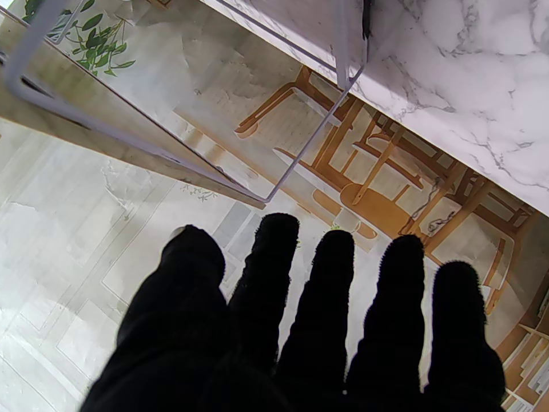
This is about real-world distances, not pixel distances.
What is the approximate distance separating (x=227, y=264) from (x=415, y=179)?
39.9 cm

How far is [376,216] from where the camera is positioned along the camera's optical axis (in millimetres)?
586

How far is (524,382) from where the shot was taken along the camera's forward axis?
0.51 metres

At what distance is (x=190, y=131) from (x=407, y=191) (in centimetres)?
45.1

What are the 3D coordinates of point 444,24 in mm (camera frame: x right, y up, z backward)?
(113, 121, -204)

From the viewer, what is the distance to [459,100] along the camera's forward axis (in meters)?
0.26

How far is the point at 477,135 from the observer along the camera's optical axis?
290 millimetres

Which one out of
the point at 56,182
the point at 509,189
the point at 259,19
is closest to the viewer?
the point at 509,189

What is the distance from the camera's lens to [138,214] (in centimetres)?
65.5

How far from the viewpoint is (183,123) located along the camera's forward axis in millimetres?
672

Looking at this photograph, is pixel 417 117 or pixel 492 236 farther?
pixel 492 236

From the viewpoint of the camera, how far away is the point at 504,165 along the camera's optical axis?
0.984ft

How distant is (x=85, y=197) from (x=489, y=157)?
0.72 m

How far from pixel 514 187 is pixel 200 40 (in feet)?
2.16

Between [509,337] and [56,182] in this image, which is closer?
[509,337]

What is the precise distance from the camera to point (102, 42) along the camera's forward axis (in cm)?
75.7

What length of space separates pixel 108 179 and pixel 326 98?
479mm

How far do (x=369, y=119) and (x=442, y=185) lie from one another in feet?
0.61

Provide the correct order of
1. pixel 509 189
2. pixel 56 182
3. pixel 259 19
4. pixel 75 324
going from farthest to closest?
pixel 56 182, pixel 75 324, pixel 259 19, pixel 509 189

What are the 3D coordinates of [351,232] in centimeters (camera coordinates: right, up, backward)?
(15.1, -5.1, -60.0)

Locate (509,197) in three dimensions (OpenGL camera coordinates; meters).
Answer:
(0.436, 0.016, -0.549)

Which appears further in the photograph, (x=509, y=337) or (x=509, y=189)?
(x=509, y=337)

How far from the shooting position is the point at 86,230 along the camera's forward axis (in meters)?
0.67
